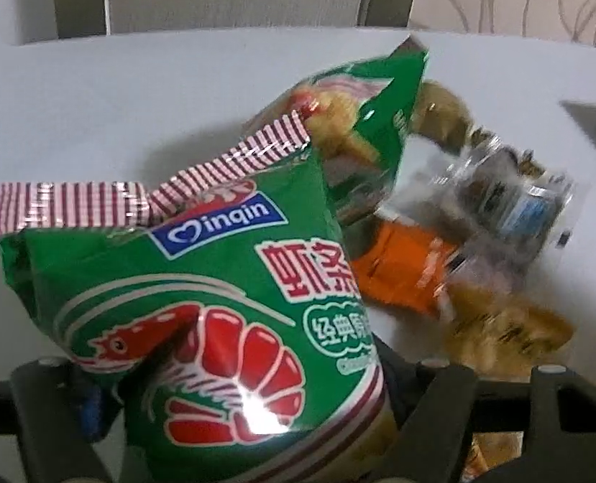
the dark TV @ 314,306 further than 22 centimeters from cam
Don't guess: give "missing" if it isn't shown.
missing

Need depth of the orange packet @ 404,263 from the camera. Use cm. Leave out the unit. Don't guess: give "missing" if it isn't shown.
25.1

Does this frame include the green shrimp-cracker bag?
yes

